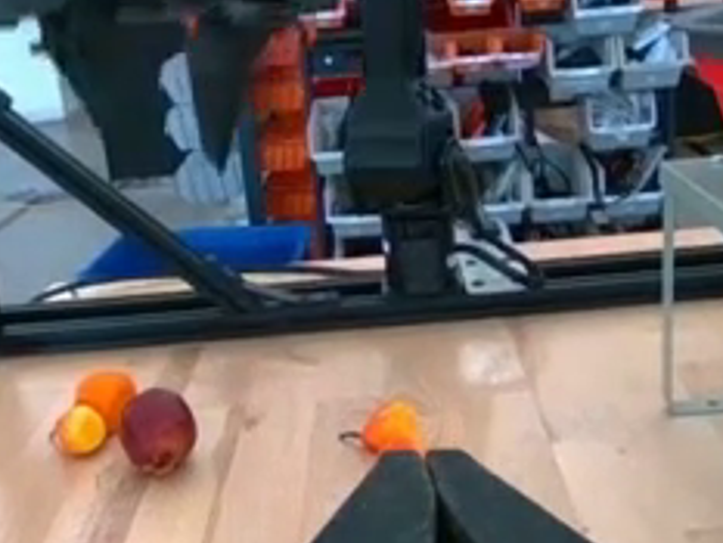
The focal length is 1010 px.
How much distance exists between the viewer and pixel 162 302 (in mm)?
840

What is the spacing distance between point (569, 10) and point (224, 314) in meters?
1.803

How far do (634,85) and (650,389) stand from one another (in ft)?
5.923

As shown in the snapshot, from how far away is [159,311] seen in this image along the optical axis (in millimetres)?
833

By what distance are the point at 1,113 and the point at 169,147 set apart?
1.023 ft

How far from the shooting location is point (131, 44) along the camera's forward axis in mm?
468

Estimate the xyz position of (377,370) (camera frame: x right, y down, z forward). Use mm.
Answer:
(10, 72, 715)

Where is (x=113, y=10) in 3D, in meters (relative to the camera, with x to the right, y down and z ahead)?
(-0.114, -0.118, 0.456)

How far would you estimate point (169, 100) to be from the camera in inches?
19.25

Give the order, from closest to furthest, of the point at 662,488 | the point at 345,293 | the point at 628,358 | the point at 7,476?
the point at 662,488 < the point at 7,476 < the point at 628,358 < the point at 345,293

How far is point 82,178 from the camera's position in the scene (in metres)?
0.763

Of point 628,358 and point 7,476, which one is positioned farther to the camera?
point 628,358

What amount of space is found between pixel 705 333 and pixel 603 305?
3.58 inches

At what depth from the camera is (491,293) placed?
796mm

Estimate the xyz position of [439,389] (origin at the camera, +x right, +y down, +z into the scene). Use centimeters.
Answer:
(5.1, 8.0, 67.2)

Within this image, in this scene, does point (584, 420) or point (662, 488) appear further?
point (584, 420)

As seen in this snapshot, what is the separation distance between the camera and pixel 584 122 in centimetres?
242.6

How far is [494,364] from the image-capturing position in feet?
2.303

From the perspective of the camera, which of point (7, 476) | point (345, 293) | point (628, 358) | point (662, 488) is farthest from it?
point (345, 293)

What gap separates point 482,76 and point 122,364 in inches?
70.71

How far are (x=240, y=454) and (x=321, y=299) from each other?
0.757ft

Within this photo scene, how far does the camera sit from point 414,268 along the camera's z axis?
0.800 metres
